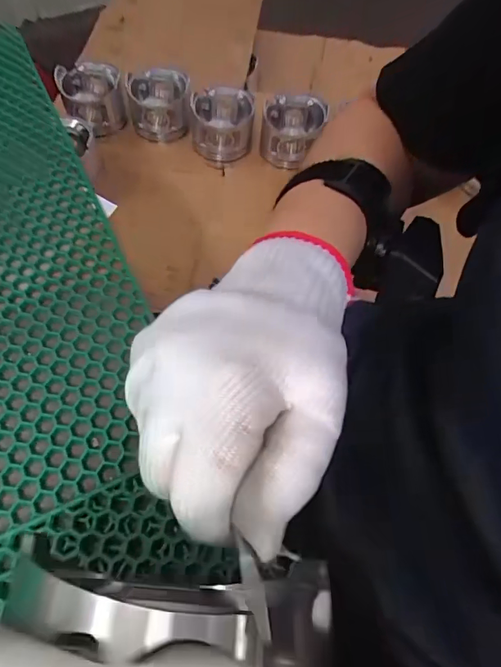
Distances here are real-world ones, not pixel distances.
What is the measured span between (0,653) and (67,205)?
0.980 feet

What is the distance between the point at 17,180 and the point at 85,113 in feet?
1.682

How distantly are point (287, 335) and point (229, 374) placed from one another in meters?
0.030

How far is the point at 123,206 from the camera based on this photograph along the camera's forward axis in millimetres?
758

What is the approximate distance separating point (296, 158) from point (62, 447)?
71.1 centimetres

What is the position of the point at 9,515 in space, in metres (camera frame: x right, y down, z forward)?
(-0.127, 0.096, 0.218)

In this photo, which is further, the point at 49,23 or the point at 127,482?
the point at 49,23

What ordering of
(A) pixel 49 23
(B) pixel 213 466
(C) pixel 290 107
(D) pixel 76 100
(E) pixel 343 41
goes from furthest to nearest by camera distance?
(A) pixel 49 23 > (E) pixel 343 41 > (C) pixel 290 107 > (D) pixel 76 100 > (B) pixel 213 466

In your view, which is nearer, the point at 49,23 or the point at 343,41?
the point at 343,41

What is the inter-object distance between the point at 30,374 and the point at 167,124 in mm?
664

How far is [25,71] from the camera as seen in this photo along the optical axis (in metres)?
0.383

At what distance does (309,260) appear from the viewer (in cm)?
19.7

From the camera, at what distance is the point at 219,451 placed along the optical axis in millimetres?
129

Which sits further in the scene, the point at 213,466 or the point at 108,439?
the point at 108,439

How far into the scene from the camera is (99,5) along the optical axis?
1499mm

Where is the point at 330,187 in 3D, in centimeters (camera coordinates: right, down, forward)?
(4.4, -8.1, 24.3)

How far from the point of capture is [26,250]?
0.980ft

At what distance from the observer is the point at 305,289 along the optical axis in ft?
0.579

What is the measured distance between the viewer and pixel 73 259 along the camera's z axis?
0.300 meters

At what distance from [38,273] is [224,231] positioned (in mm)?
555

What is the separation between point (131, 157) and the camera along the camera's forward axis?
0.781 meters

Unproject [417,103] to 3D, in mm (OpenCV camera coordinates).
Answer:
(101, -140, 270)

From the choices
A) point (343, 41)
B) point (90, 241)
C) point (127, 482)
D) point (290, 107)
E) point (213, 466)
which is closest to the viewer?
point (213, 466)
